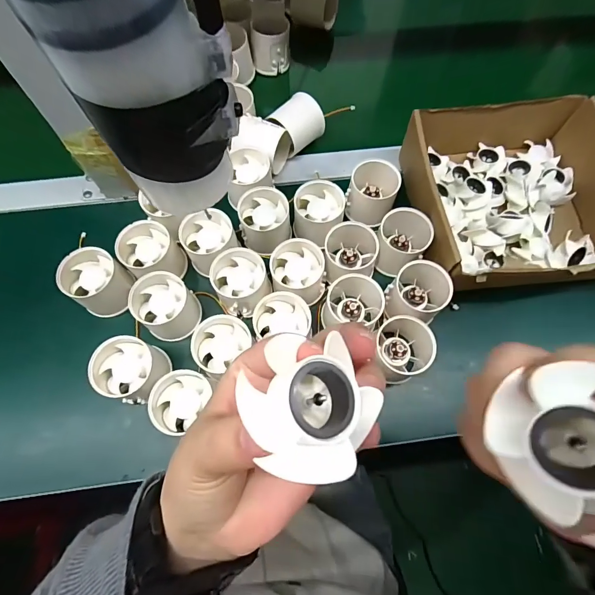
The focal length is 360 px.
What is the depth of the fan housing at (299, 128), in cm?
42.8
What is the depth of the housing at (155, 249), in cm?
35.9
